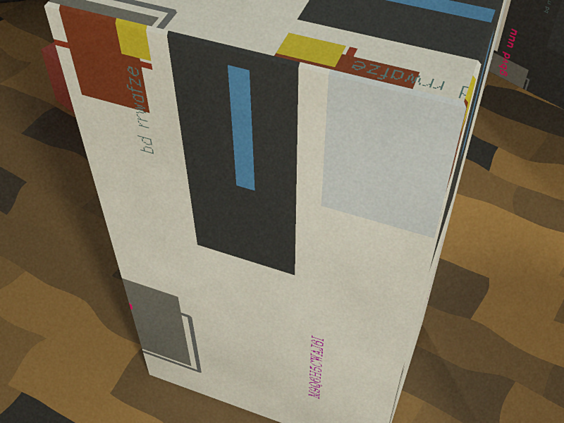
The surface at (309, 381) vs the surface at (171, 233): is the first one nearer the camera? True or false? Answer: False.
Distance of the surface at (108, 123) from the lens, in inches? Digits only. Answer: 7.5
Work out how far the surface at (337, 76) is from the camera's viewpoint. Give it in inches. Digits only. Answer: 5.9
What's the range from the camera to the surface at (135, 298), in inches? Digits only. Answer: 10.0
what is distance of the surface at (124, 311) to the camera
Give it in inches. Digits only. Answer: 12.5
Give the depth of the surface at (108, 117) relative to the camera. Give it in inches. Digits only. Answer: 7.4
